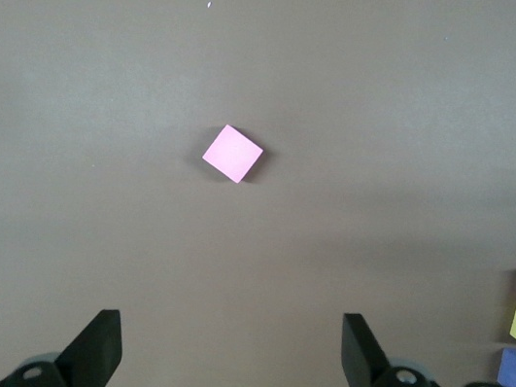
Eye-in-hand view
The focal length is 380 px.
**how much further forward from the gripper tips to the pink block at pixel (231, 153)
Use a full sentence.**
Along the gripper's pointing direction, the pink block at pixel (231, 153) lies ahead of the fingertips by 14.9 in.

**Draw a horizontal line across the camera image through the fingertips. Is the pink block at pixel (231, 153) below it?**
No.

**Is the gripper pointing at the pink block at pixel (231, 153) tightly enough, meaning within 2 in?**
No.

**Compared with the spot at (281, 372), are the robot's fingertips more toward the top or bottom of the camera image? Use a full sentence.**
The robot's fingertips are closer to the top edge than the spot at (281, 372).

